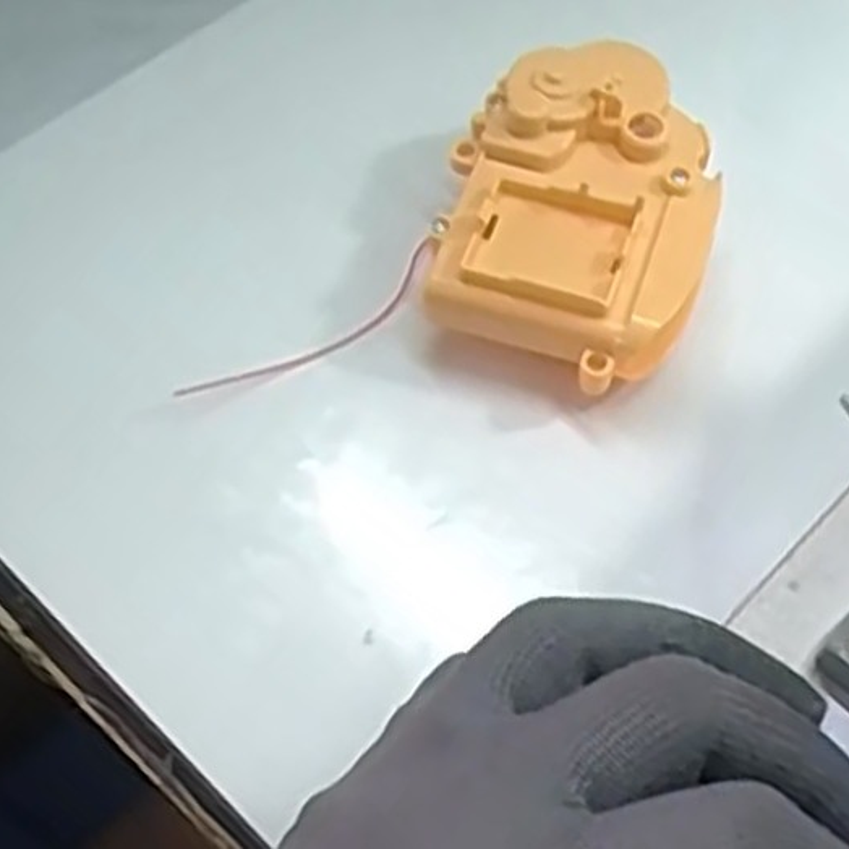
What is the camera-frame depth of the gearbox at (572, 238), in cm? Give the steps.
Opposite edges: (651, 53), (512, 346)
Physical span across the line of sight ≈ 8.9 cm
Span in pixels = √((651 − 512)² + (346 − 53)²) = 324 px
Focal length ≈ 1210 px
Depth = focal length × physical span / span in pixels = 1210 × 8.9 / 324 = 33.2 cm
